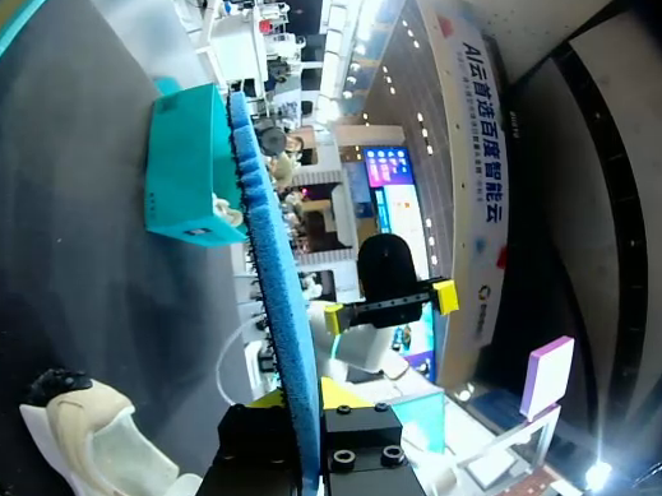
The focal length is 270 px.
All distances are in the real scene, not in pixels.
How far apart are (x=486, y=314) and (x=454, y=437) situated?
12.497 feet

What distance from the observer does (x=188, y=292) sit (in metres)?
0.57

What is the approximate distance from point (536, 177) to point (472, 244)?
2.19m

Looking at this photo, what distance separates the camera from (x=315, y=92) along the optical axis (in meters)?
6.48

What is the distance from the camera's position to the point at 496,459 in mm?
1975

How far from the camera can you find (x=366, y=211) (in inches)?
284.65

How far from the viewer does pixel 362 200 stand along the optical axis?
7228 millimetres

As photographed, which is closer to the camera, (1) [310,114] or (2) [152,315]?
(2) [152,315]

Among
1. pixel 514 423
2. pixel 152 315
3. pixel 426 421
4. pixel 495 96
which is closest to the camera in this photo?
pixel 152 315

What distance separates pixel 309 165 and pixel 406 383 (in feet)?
18.88

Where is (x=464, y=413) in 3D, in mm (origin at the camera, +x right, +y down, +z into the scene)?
(2065, 2400, 3115)

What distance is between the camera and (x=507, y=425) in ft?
10.53

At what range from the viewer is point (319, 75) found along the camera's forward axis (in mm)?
6086

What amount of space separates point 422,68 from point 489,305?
6147 mm

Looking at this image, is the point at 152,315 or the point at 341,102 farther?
the point at 341,102

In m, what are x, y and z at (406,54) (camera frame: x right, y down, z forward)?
(2.090, -5.296, 5.726)

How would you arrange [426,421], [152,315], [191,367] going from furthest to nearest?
[426,421] → [191,367] → [152,315]

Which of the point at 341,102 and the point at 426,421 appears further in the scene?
the point at 341,102

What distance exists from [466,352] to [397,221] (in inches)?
152.49

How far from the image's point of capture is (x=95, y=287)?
0.810ft

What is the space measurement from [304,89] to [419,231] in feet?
16.15

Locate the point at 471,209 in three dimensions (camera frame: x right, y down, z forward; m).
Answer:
(3.162, -0.922, 5.486)

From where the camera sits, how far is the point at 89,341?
0.21 metres
